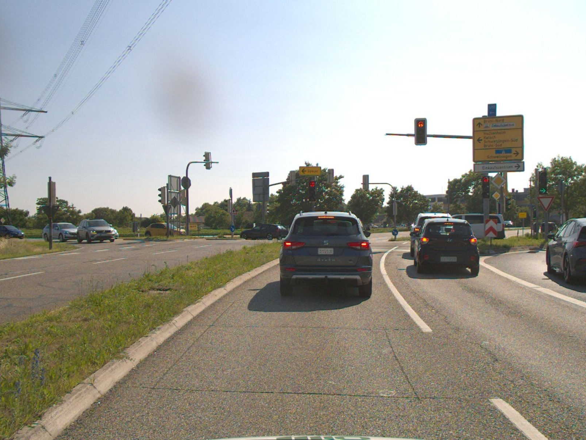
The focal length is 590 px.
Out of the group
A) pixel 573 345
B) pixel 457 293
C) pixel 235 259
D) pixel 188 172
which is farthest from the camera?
pixel 188 172

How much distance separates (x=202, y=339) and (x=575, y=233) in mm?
10613

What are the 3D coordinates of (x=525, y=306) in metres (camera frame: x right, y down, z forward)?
(4.07, 1.44, 10.39)

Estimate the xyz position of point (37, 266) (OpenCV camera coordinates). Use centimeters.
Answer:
(-762, 133, 1765)

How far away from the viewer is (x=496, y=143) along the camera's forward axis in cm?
3061

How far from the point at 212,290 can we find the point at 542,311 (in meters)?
5.83

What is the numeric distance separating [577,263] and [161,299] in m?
9.95

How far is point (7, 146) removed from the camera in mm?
20806

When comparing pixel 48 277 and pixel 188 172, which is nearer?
pixel 48 277

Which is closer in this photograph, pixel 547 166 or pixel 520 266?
pixel 520 266

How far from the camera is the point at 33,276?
14.9m

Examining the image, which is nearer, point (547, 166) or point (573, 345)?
point (573, 345)

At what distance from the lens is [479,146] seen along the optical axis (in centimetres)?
3090

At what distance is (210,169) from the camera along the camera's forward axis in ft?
158

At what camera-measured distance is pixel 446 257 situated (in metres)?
16.1

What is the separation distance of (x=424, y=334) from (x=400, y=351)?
115 centimetres

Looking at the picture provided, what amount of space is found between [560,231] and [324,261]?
881cm

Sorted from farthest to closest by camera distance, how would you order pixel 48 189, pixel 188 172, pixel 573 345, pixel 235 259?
pixel 188 172 → pixel 48 189 → pixel 235 259 → pixel 573 345

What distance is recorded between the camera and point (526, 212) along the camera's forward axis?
2856 inches

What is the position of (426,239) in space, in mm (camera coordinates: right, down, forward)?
(3837, 522, 17025)

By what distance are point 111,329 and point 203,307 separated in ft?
9.69

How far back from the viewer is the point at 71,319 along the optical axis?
7.72 meters

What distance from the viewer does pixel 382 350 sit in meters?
6.82
